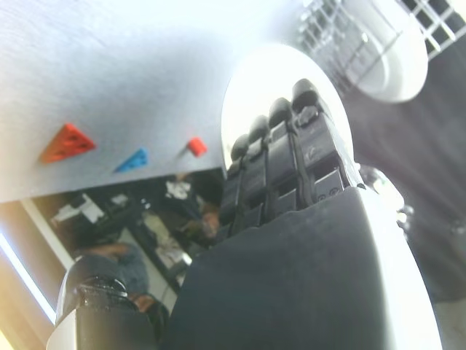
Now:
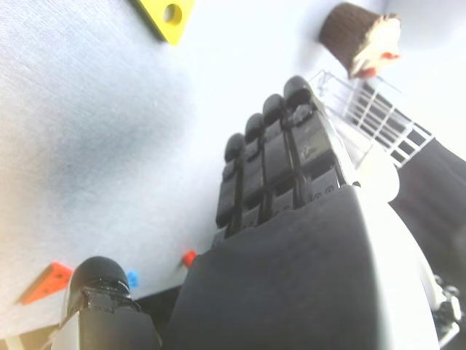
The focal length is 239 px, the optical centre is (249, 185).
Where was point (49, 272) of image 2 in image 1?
[64, 133]
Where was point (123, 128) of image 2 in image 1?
out of view
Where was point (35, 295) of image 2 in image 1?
[53, 156]
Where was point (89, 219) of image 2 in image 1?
[98, 77]
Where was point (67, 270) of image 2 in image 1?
[81, 134]
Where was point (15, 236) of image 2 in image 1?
[27, 85]
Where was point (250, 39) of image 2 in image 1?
out of view
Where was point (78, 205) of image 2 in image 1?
[87, 57]
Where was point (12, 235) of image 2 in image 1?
[23, 83]
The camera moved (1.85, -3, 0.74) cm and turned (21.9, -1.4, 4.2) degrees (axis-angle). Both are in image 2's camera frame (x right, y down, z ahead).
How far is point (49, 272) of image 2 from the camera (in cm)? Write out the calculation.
Same point in image 1: (64, 133)
Lens distortion: small
With the camera's turn undone = (64, 133) rotated by (-21.9, 1.4, -4.2) degrees = (73, 239)
Parallax in y = 239 - 272 = -33 px
Pixels from centre = 239 - 185 = 54 px
Depth = (focal length * move down - pixels from centre * move ahead) / parallax = (239 * (-3) - 54 * 0.74) / (-33) = (-717 - 39.96) / (-33) = -756.96 / (-33) = 22.9 cm
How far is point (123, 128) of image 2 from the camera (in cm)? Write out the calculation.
Same point in image 1: out of view, so can't triangulate
Depth: about 17.4 cm
